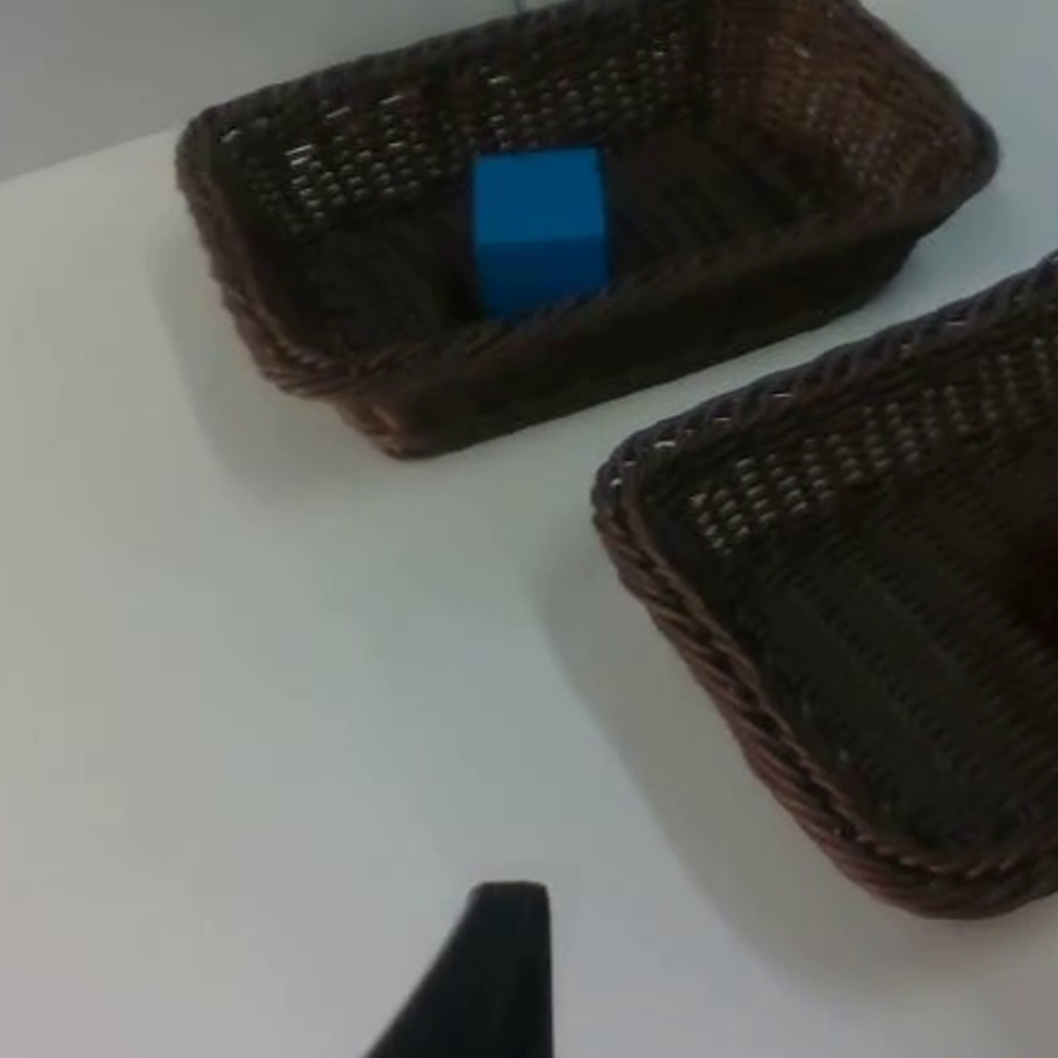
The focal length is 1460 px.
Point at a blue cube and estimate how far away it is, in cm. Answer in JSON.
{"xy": [540, 206], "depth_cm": 55.0}
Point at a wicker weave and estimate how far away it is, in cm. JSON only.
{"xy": [784, 149], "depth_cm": 65.1}
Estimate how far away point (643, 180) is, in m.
0.646
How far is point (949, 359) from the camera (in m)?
0.505
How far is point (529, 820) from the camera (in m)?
0.459
